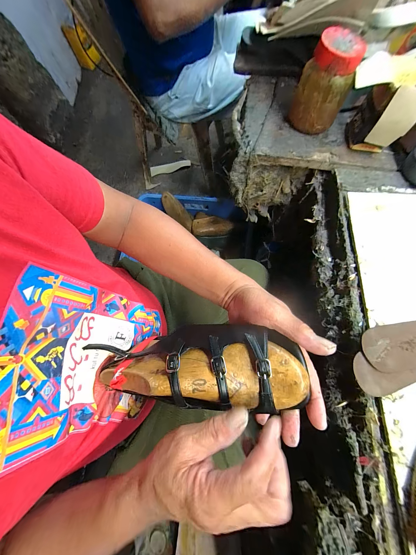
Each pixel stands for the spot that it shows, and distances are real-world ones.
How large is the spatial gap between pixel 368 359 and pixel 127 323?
32.3 cm

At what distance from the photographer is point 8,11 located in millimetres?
1156

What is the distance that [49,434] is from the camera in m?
0.20

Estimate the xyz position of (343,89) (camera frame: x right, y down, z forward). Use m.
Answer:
(0.211, -0.292, 0.317)

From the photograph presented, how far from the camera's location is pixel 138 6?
20.88 inches

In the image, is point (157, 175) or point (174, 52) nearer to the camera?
point (174, 52)

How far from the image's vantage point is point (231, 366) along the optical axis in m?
0.22

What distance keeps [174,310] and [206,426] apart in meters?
0.29

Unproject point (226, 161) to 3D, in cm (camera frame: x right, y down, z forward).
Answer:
(11.3, -69.9, 123.6)

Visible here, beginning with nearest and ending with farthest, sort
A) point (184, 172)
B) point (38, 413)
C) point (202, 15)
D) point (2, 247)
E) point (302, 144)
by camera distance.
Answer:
point (2, 247) < point (38, 413) < point (302, 144) < point (202, 15) < point (184, 172)

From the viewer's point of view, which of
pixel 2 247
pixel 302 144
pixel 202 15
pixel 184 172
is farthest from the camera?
pixel 184 172

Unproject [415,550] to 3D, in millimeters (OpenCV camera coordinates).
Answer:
(205, 270, 203)

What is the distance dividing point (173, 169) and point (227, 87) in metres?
0.60

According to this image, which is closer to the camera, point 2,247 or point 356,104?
point 2,247

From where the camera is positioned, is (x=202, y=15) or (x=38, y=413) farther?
(x=202, y=15)

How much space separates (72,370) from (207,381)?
15.7cm

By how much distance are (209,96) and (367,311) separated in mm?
848

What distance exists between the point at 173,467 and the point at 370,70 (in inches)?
23.13

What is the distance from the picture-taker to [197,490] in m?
0.16

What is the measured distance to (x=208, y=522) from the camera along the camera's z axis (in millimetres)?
154

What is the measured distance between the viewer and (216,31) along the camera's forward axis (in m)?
0.70

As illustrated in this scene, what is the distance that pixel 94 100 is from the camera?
1424 millimetres

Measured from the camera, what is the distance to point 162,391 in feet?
0.67
